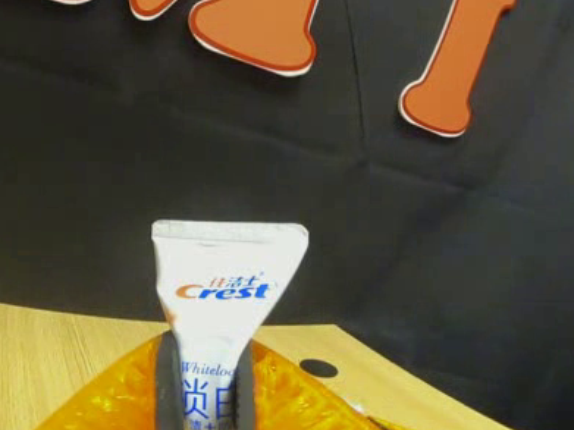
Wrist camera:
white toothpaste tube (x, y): <226, 289>
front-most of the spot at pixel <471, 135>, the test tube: Not in the image
